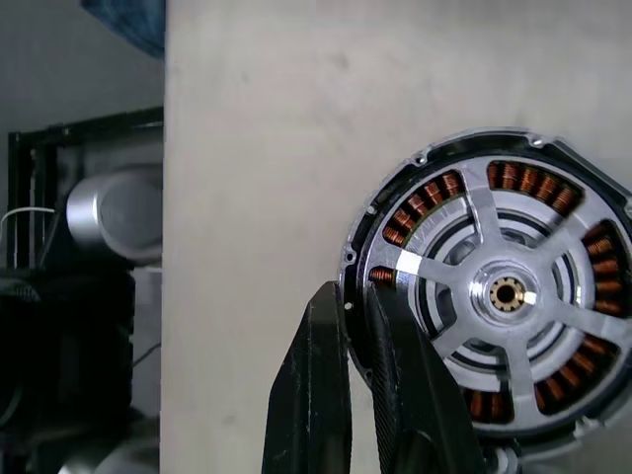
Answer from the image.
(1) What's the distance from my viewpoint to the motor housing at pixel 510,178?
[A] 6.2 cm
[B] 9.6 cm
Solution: [B]
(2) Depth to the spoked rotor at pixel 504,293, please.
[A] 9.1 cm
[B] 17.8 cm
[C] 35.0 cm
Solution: [A]
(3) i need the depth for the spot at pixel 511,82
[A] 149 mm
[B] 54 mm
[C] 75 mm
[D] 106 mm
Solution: [A]
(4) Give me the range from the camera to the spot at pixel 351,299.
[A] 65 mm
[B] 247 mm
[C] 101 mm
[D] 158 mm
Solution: [C]
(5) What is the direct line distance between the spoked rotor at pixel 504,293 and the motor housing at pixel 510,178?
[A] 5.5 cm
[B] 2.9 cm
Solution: [B]
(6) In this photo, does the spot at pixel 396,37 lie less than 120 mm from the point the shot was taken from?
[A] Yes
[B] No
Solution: [B]
